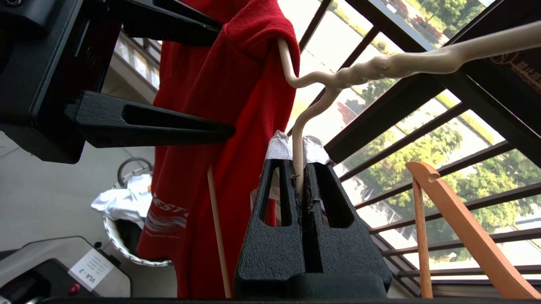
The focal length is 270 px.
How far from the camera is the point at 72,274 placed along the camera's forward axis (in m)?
0.939

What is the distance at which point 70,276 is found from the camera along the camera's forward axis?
93.7cm

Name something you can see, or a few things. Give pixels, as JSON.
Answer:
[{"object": "white cloth", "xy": [122, 199]}, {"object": "laundry basket", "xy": [127, 244]}, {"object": "wooden hanger", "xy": [460, 228]}]
